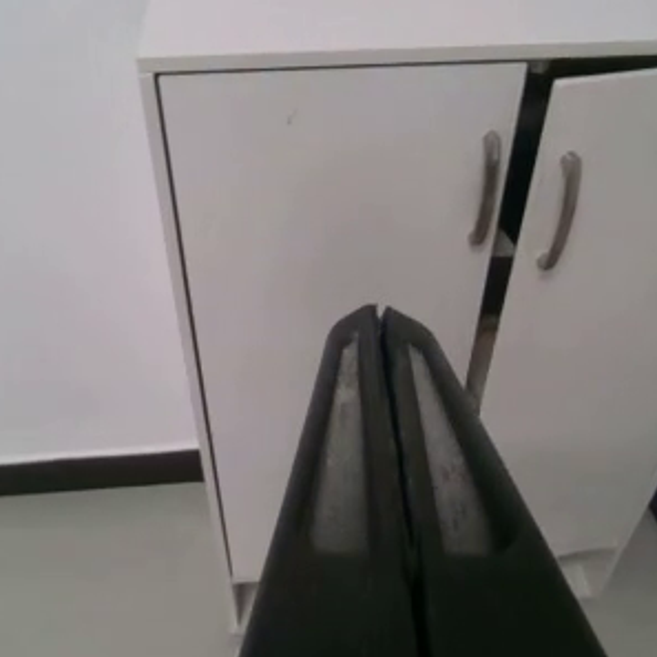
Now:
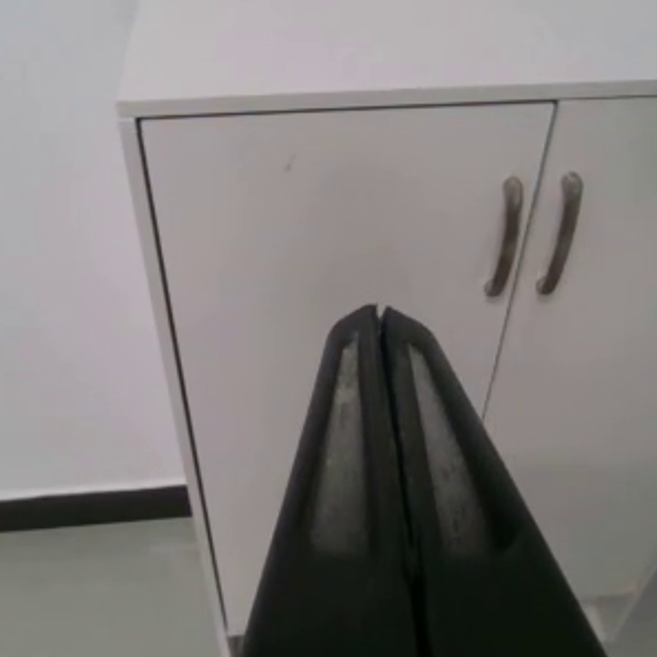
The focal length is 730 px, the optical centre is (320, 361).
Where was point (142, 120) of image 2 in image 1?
[160, 76]
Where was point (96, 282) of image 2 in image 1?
[111, 249]
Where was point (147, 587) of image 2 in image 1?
[156, 545]
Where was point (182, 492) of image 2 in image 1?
[195, 456]
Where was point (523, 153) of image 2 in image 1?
[501, 112]
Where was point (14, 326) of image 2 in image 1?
[34, 291]
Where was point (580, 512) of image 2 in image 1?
[564, 463]
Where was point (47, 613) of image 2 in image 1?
[62, 569]
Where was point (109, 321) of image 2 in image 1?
[123, 288]
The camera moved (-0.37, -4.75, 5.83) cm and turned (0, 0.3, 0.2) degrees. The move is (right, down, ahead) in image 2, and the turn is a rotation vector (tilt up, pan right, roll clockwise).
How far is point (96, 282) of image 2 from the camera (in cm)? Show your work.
In image 1: (111, 249)
Lens distortion: small
With the camera's turn undone = (111, 249) rotated by (0, -0.3, -0.2) degrees = (106, 250)
Shift in y = 250 − 282 = -32 px
Pixels from centre = 250 − 361 = -111 px
Depth = (focal length × move down − pixels from centre × move ahead) / shift = (730 × (-4.75) − (-111) × 5.83) / (-32) = (-3467.5 − (-647.13)) / (-32) = -2820.37 / (-32) = 88.1 cm
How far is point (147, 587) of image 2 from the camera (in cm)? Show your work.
In image 1: (156, 545)
Lens distortion: small
With the camera's turn undone = (156, 545) rotated by (0, -0.3, -0.2) degrees = (153, 546)
Shift in y = 546 − 587 = -41 px
Pixels from centre = 546 − 361 = 185 px
Depth = (focal length × move down − pixels from centre × move ahead) / shift = (730 × (-4.75) − 185 × 5.83) / (-41) = (-3467.5 − 1078.55) / (-41) = -4546.05 / (-41) = 110.9 cm
